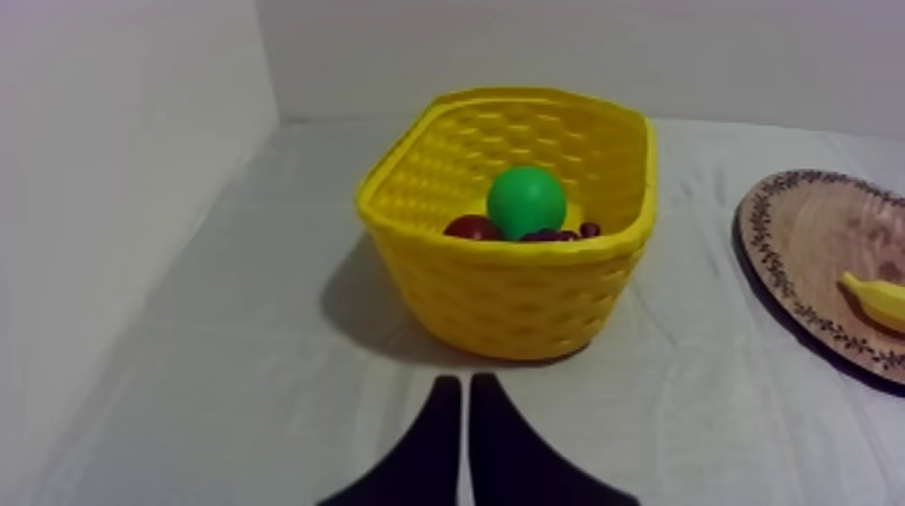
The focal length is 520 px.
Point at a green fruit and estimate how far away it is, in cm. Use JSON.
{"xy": [525, 197], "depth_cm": 38.6}
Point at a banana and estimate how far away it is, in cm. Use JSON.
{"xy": [878, 294], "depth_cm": 29.6}
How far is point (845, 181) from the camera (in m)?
0.44
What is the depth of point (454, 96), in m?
0.43
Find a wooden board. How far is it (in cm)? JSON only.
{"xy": [822, 222], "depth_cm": 39.9}
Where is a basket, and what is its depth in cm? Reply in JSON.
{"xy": [513, 299], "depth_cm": 28.7}
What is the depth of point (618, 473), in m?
0.26
